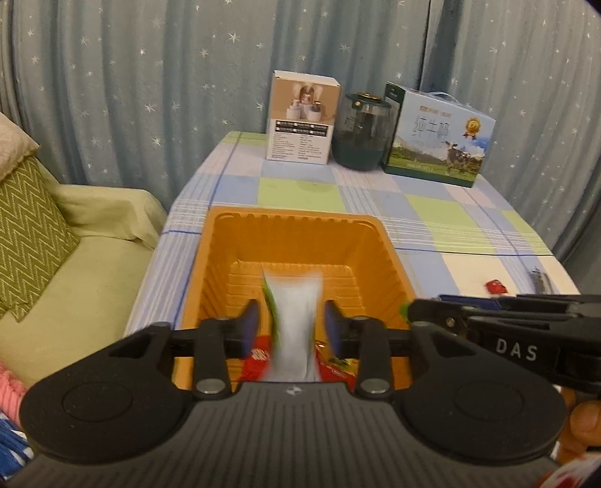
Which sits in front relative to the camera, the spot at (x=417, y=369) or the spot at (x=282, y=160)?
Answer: The spot at (x=417, y=369).
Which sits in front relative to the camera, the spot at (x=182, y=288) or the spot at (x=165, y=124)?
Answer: The spot at (x=182, y=288).
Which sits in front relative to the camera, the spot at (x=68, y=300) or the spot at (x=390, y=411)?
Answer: The spot at (x=390, y=411).
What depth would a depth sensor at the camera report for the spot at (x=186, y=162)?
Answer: 84.7 cm.
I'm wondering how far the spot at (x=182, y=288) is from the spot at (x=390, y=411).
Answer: 30.3 cm.
